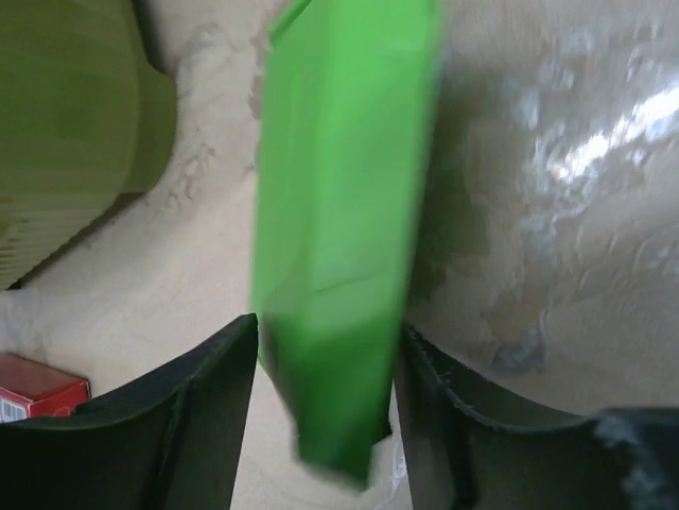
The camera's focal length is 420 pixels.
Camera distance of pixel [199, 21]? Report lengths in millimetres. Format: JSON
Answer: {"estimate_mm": 213}
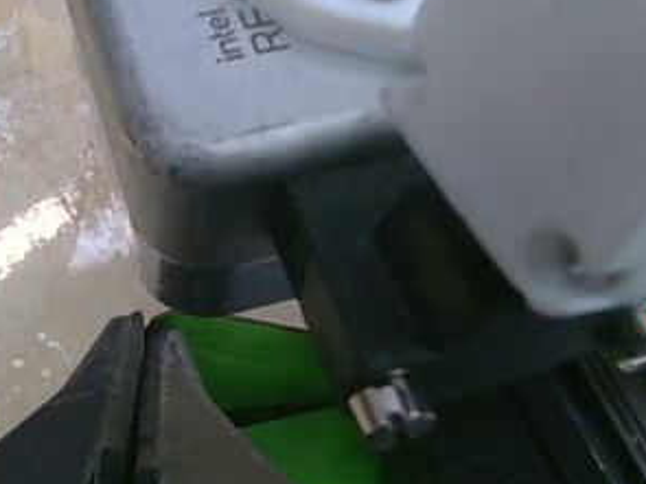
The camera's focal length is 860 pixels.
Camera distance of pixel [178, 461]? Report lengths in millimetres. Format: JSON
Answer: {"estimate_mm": 86}
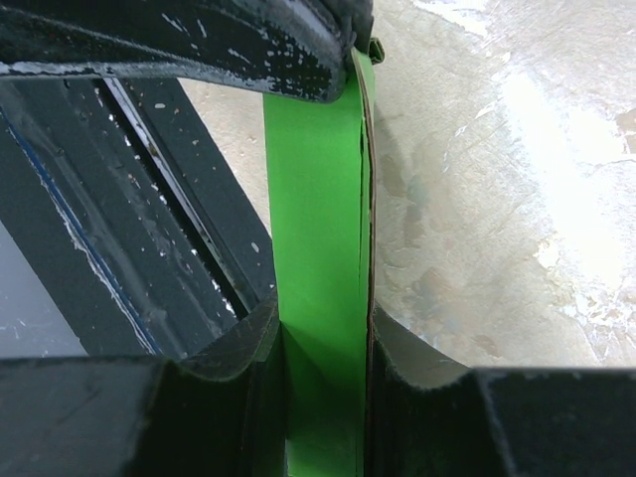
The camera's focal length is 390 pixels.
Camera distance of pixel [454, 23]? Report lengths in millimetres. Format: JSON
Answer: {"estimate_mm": 148}
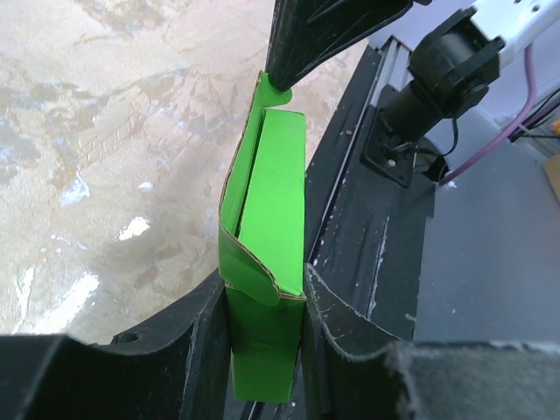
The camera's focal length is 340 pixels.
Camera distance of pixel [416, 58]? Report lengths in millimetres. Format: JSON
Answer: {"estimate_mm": 382}
